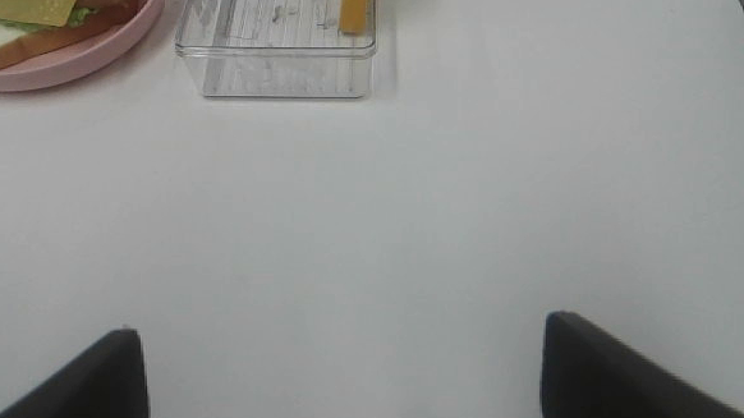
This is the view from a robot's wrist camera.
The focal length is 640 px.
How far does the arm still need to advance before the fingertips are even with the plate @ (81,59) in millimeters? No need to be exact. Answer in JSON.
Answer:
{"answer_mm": 350}
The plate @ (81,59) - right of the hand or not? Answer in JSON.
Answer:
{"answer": false}
